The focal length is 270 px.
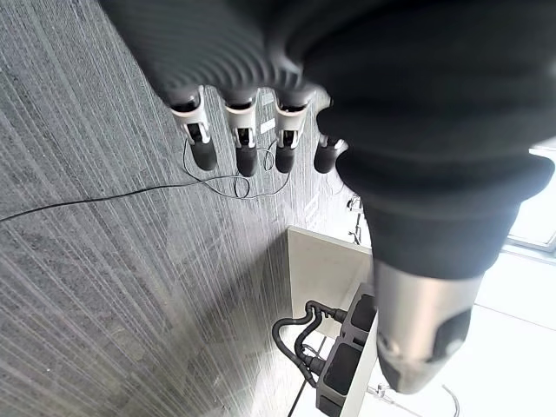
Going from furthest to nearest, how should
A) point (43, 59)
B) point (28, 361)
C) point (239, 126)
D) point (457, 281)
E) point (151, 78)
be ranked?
point (28, 361)
point (43, 59)
point (239, 126)
point (151, 78)
point (457, 281)

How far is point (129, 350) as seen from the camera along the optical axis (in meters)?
0.97

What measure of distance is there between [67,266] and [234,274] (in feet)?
2.61

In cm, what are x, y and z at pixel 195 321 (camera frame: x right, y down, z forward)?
(-41.2, 45.0, 125.3)

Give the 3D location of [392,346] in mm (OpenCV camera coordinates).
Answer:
(30, 34, 76)

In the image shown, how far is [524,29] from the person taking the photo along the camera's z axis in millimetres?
46

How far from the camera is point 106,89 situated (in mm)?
677

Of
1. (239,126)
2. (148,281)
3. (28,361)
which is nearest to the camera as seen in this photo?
(239,126)

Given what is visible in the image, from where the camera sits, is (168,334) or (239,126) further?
(168,334)

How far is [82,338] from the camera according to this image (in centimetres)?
79.5

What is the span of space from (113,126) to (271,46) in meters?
0.82

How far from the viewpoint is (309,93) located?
0.300 ft

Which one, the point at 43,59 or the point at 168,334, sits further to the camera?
the point at 168,334

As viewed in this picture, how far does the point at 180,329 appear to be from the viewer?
1177 millimetres

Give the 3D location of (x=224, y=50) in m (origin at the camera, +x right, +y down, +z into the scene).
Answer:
(-0.014, -0.042, 0.066)

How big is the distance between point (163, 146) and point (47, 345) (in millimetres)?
638

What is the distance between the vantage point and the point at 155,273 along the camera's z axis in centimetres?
96.8

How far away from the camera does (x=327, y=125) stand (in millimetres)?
66

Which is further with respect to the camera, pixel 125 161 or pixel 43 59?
pixel 125 161

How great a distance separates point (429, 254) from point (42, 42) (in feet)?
2.69

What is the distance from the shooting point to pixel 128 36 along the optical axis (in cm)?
6.2

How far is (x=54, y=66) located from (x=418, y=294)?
2.693ft

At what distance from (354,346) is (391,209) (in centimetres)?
133.2
